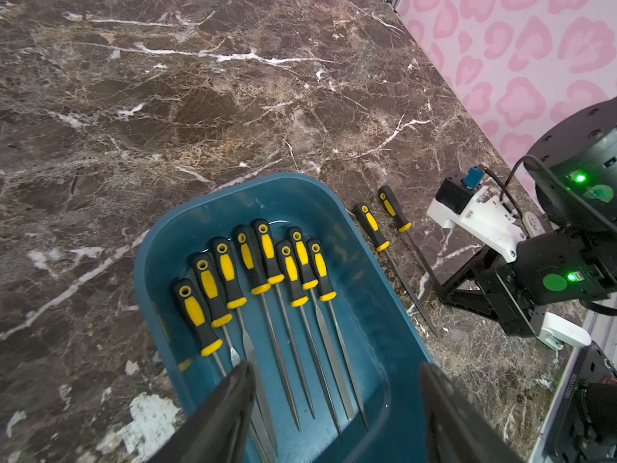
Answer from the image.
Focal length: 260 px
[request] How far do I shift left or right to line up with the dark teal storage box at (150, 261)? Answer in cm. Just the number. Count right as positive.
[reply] -12.5
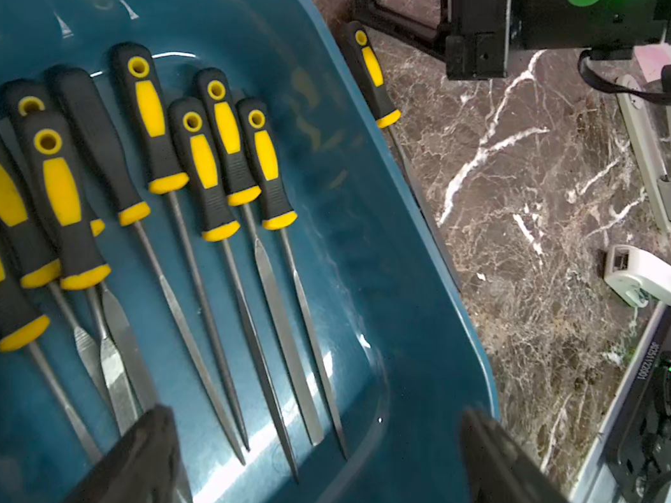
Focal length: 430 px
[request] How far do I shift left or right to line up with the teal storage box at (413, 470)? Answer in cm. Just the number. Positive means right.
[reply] 4.5
